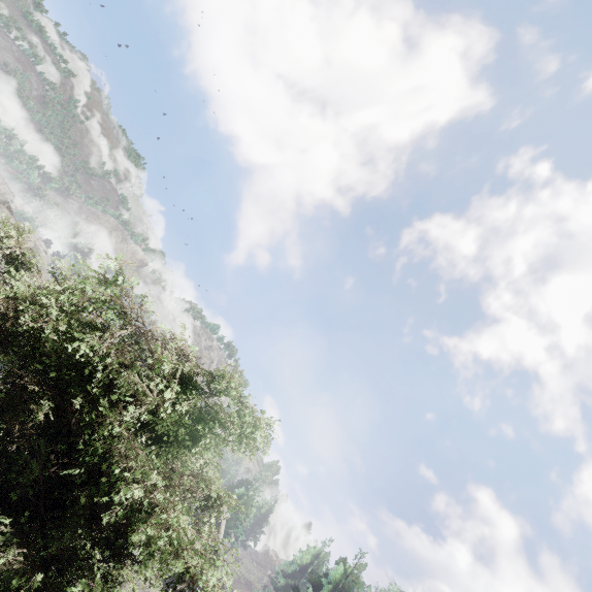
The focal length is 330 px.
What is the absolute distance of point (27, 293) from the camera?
6271 mm

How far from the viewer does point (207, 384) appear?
6087 mm

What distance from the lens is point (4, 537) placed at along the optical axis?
4.47 meters

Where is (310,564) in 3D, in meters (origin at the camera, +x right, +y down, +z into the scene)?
(1.57, 29.16, 36.36)

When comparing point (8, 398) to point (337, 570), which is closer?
point (8, 398)

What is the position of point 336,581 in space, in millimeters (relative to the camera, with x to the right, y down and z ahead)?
(2546, 18025, 21201)

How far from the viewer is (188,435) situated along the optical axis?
6337mm

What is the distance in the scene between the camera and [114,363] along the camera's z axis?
489 cm

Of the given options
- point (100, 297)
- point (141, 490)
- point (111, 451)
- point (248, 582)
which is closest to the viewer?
point (100, 297)

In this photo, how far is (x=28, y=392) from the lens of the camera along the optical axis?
5.69m

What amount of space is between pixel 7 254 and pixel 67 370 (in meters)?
4.84

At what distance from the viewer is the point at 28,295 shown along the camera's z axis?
6.30 metres

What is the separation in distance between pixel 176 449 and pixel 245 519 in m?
34.7

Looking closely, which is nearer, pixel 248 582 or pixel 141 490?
pixel 141 490

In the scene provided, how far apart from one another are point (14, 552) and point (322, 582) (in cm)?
2402

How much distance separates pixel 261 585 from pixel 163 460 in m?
77.2

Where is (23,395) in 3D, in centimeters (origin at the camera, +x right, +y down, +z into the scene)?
(-445, 162, 540)

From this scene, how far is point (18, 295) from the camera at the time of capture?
5912mm

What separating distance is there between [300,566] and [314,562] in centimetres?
170

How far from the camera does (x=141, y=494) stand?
15.7ft

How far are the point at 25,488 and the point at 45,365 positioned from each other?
207 centimetres

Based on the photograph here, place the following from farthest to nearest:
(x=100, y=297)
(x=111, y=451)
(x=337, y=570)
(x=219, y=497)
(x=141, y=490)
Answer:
(x=337, y=570), (x=219, y=497), (x=111, y=451), (x=141, y=490), (x=100, y=297)

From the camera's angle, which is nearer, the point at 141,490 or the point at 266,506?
the point at 141,490
